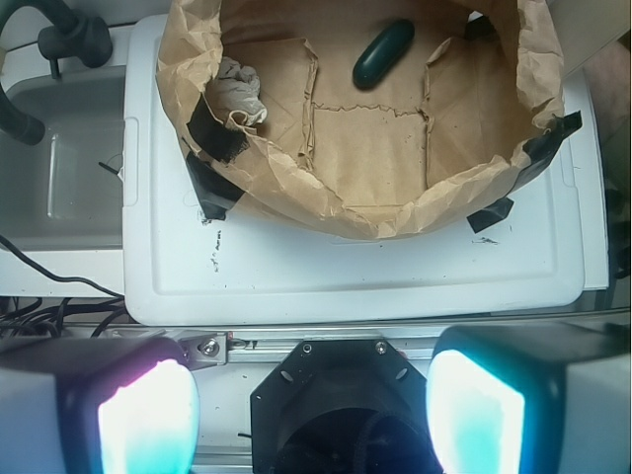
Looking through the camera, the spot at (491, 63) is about 26.4 cm away.
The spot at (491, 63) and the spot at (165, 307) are 34.6 cm apart.
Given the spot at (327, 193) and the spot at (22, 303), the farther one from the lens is the spot at (22, 303).
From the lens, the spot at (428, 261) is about 27.1 cm away.
